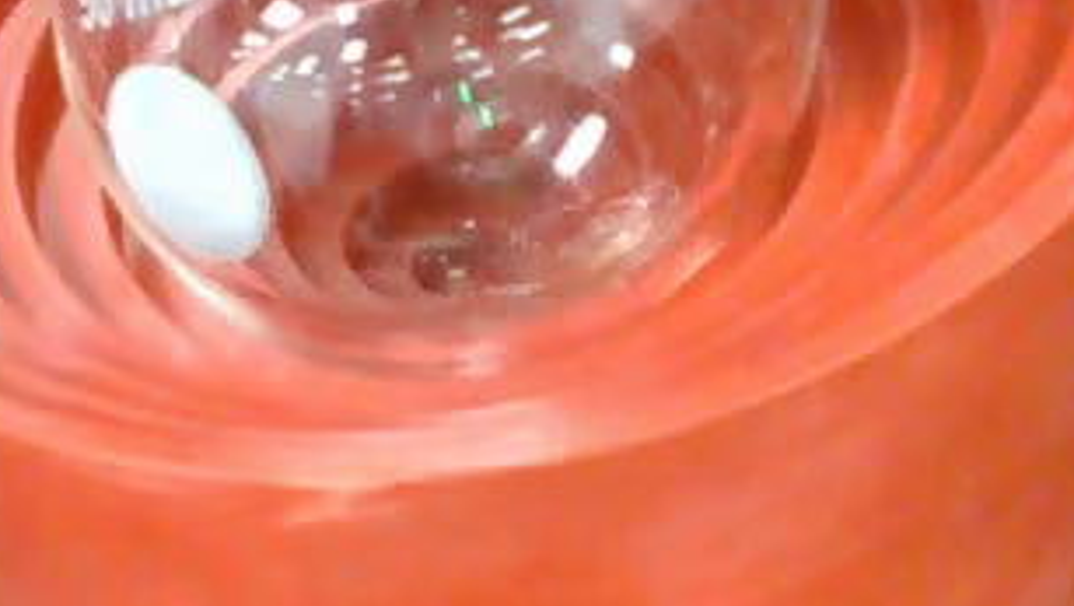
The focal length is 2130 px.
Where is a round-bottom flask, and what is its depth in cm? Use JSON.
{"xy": [453, 1], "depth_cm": 13.1}
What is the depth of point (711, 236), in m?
0.14
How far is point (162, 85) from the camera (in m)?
0.13
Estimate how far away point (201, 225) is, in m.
0.13
